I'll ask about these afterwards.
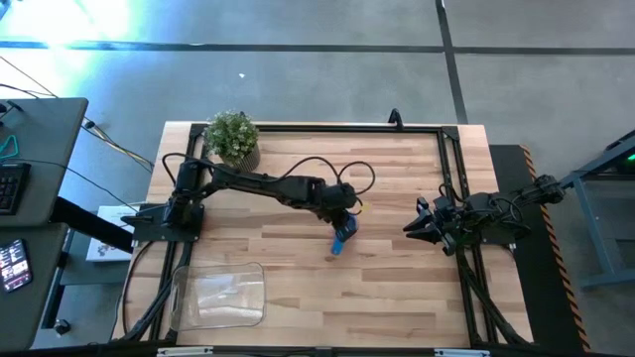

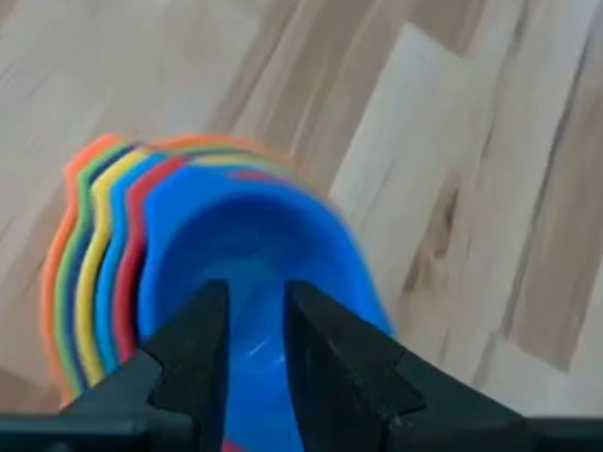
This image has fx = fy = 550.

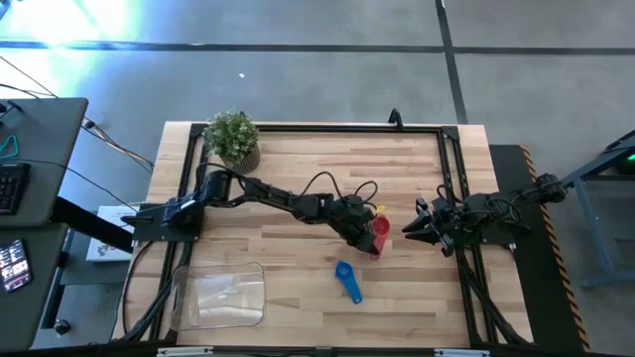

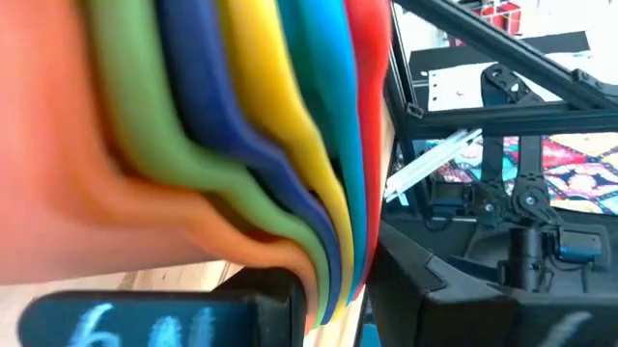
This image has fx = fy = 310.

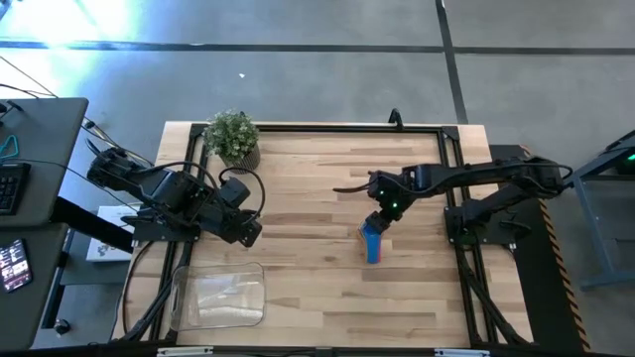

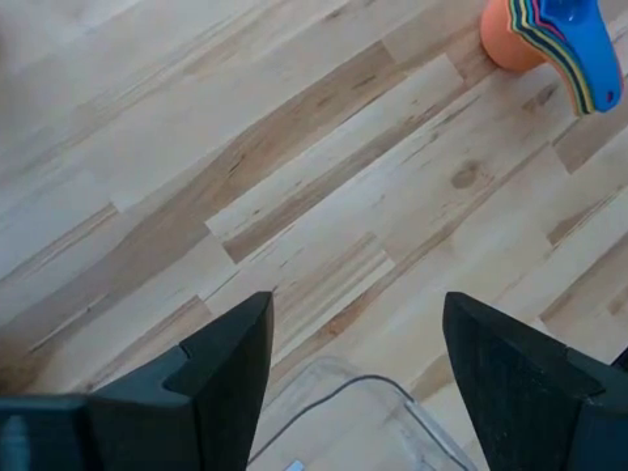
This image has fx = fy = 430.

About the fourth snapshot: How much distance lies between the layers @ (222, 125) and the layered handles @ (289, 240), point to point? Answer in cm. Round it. 3
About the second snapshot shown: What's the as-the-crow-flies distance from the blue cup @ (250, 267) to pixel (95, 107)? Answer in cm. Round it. 9
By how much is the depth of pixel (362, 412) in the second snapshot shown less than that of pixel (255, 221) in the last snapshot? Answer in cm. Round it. 30
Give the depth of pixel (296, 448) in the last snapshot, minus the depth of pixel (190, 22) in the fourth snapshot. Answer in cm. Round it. 31
